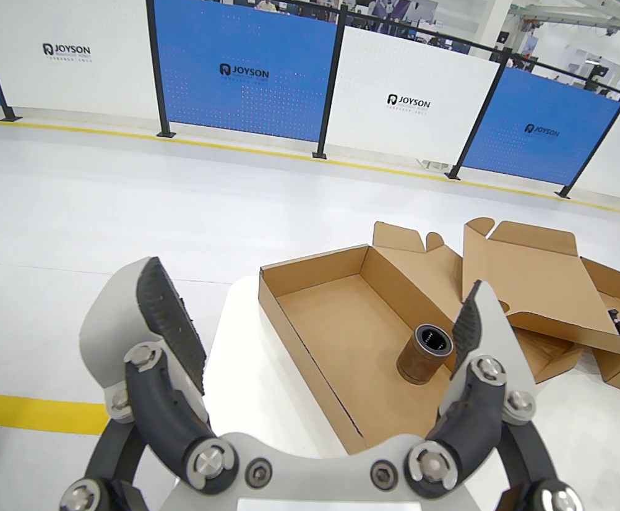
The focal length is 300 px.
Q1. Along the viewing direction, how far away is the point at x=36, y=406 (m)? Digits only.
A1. 0.87

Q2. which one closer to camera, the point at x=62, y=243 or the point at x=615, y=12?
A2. point at x=62, y=243

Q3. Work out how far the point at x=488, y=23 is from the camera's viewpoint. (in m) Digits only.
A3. 2.29

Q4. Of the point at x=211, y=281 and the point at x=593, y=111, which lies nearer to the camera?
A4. point at x=211, y=281

